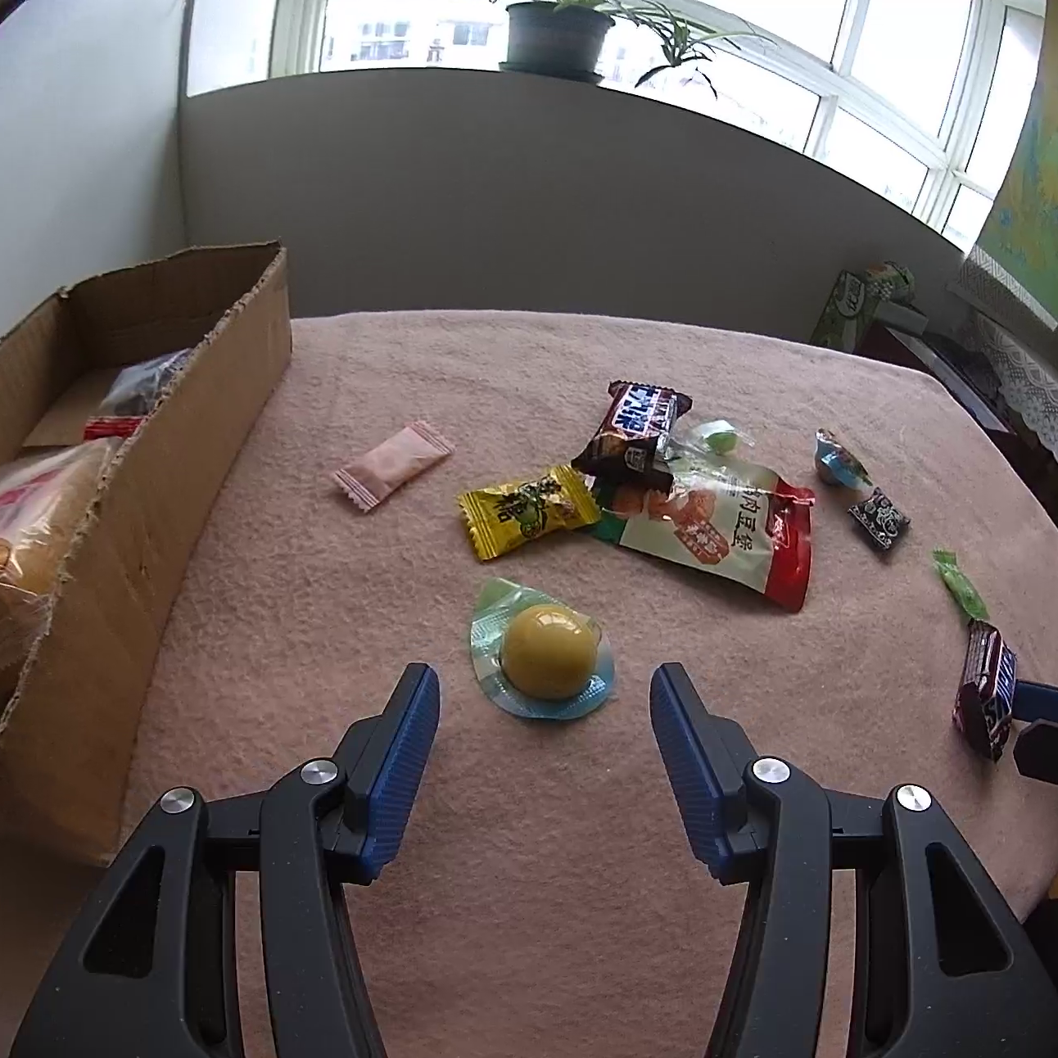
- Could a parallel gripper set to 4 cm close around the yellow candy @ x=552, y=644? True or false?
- True
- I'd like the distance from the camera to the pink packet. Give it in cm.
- Approx. 19.0 cm
